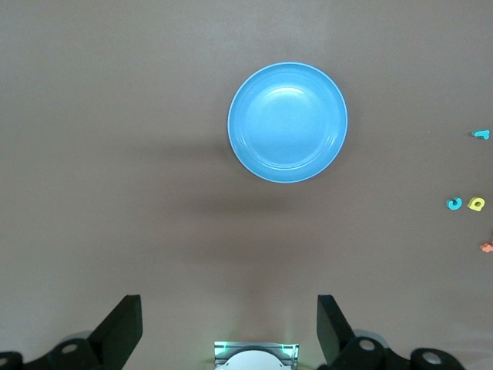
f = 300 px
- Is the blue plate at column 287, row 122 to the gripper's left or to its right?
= right
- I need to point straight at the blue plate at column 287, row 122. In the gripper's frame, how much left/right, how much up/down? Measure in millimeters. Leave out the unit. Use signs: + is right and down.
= 76, -144
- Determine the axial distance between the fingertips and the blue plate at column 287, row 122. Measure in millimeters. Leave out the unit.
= 358
